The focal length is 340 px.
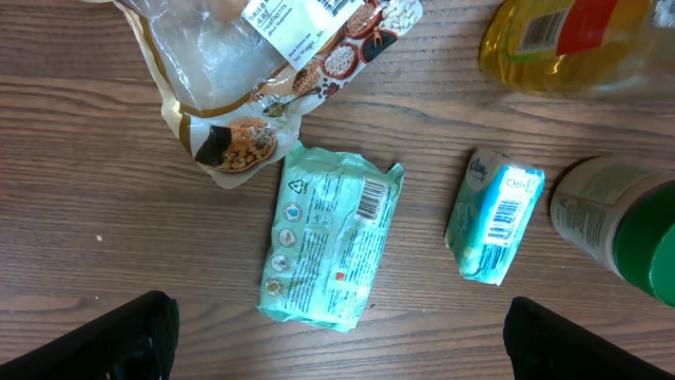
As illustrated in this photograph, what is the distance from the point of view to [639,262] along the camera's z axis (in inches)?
6.81

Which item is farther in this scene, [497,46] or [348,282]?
[348,282]

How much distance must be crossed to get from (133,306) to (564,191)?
0.253m

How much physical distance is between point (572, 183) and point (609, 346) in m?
0.195

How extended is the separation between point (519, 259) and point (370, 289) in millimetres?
118

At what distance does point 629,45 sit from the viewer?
111mm

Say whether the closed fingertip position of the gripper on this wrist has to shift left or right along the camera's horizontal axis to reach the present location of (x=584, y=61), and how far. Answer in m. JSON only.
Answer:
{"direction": "right", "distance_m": 0.095}

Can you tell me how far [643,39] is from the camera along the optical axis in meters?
0.105

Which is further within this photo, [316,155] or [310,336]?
[310,336]

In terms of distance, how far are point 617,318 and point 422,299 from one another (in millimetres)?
165

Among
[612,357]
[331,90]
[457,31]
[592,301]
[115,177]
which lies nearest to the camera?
[612,357]

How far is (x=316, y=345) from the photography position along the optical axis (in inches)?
11.08

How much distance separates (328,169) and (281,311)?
107 millimetres

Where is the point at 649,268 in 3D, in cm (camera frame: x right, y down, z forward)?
(15.4, 3.9, 16.8)

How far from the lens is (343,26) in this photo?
17.7 centimetres

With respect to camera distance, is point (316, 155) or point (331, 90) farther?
point (316, 155)

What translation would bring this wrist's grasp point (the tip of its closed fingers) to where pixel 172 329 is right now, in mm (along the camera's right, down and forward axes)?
(-47, 7, 3)

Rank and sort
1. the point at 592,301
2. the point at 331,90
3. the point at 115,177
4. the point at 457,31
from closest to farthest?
the point at 331,90, the point at 457,31, the point at 115,177, the point at 592,301

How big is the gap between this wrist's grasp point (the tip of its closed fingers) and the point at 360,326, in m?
0.197

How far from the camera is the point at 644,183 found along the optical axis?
0.183 metres

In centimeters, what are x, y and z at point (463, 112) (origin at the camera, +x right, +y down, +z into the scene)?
(8.2, -5.1, 22.5)

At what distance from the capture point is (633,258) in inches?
6.94

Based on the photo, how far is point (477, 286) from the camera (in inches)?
10.51

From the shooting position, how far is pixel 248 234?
24.9 centimetres

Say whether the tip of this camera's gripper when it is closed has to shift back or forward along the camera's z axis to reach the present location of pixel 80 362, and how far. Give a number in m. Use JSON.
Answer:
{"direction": "back", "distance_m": 0.031}

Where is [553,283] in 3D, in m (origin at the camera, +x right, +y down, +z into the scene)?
(0.169, 0.073, 0.268)
